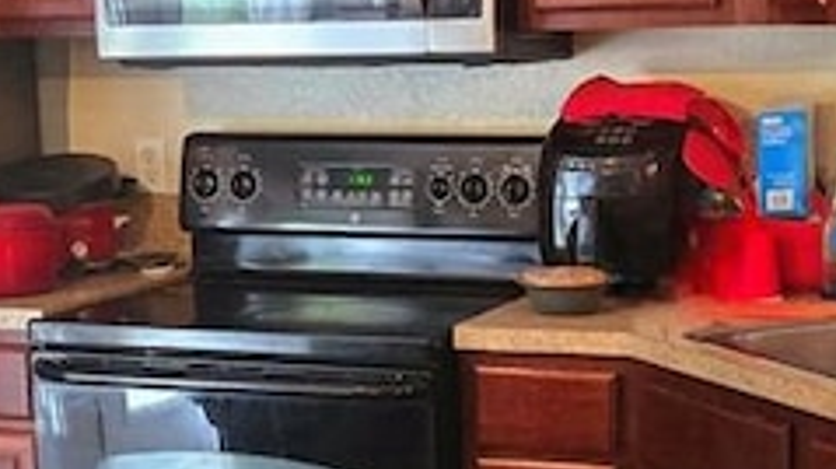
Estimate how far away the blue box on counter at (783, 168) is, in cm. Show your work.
Edges: (783, 105), (785, 219)
Physical size ≈ 19.0 cm
Apparent size = √((785 − 783)² + (219 − 105)²) = 114 px
Focal length ≈ 2160 px
Depth = focal length × physical size ÷ apparent size = 2160 × 19.0 ÷ 114 = 360.0 cm
